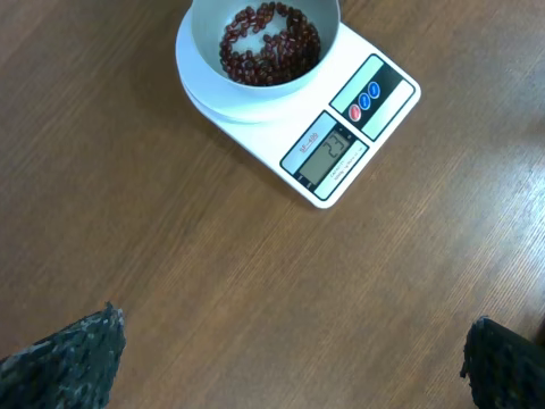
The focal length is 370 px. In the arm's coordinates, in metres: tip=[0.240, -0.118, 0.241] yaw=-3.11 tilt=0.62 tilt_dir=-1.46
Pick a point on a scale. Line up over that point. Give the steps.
Scale: at (316, 131)
Going straight down, the gripper lands at: (315, 285)
Error right in the image ≈ 0.001 m
Error up in the image ≈ 0.141 m
Image right, in the arm's axes = (cos(yaw), sin(yaw)) = (cos(-3.11), sin(-3.11)) = (-1.000, -0.032)
Image up, in the arm's axes = (-sin(yaw), cos(yaw)) = (0.032, -1.000)
Move = error right × image right + error up × image up = 0.001 × (-1.000, -0.032) + 0.141 × (0.032, -1.000) = (0.004, -0.141) m
Goal = tip + move = (0.240, -0.118) + (0.004, -0.141) = (0.244, -0.259) m
Length of the move = √(0.004² + (-0.141)²) = 0.141 m
Lined up before the move (within 0.02 m)? 0.141 ≥ 0.02, so no
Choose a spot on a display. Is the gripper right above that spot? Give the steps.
Display: at (334, 147)
Going straight down, the gripper lands at: (315, 285)
Error right in the image ≈ 0.018 m
Error up in the image ≈ 0.126 m
Image right, in the arm's axes = (cos(yaw), sin(yaw)) = (cos(-3.11), sin(-3.11)) = (-1.000, -0.032)
Image up, in the arm's axes = (-sin(yaw), cos(yaw)) = (0.032, -1.000)
Move = error right × image right + error up × image up = 0.018 × (-1.000, -0.032) + 0.126 × (0.032, -1.000) = (-0.014, -0.127) m
Goal = tip + move = (0.240, -0.118) + (-0.014, -0.127) = (0.226, -0.245) m
Length of the move = √((-0.014)² + (-0.127)²) = 0.128 m
Lined up (within 0.02 m)? 0.128 ≥ 0.02, so no
